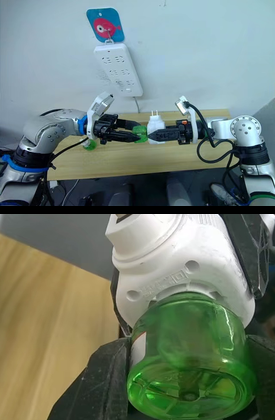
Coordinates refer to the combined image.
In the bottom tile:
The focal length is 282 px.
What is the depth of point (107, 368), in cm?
7.4
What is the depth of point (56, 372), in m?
0.36
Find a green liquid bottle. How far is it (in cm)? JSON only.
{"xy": [188, 365], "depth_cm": 8.0}
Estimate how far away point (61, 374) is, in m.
0.36
